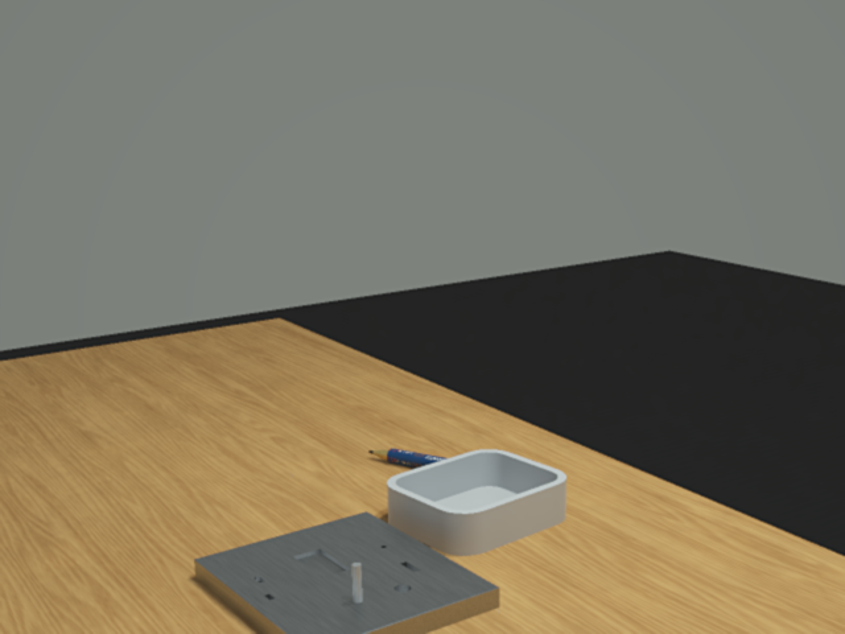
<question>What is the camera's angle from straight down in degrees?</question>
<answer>77</answer>
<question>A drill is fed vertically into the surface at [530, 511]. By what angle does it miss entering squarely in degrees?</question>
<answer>90</answer>
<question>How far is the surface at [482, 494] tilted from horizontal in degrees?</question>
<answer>1</answer>
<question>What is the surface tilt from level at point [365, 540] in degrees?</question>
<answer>0</answer>
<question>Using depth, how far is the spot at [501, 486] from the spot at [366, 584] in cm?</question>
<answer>24</answer>
